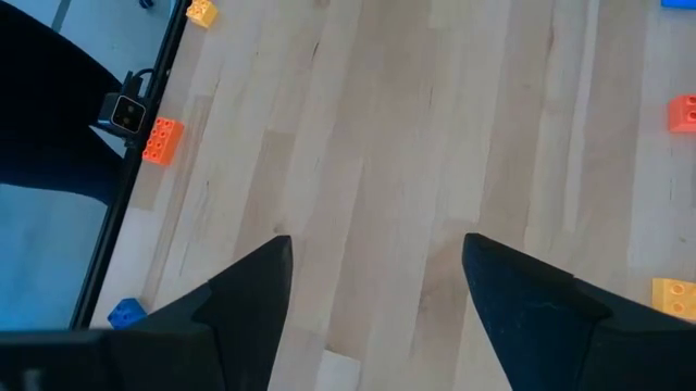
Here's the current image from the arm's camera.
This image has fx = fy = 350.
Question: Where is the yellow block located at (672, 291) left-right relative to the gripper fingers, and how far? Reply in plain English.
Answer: My estimate is 0.282 metres to the right.

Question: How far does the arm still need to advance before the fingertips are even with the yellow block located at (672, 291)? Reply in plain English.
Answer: 0.168 metres from the fingertips.

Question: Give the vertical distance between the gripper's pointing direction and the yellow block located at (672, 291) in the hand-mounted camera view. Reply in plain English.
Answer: 0.138 metres down.

